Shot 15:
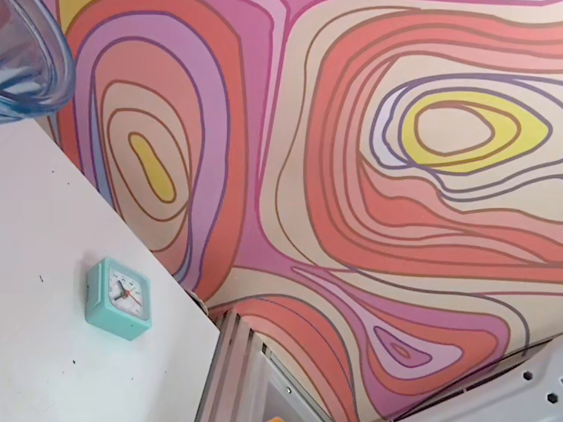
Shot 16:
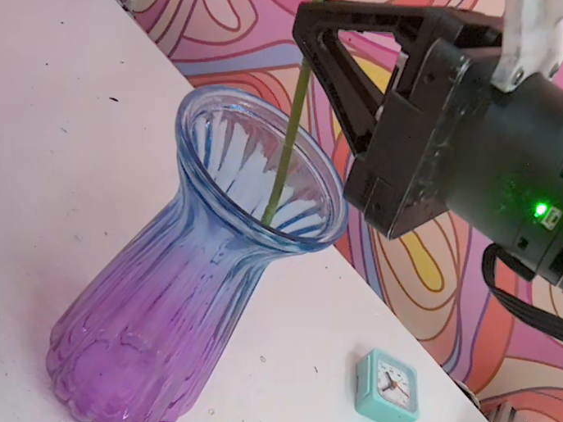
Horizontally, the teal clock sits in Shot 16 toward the right.
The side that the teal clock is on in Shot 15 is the left.
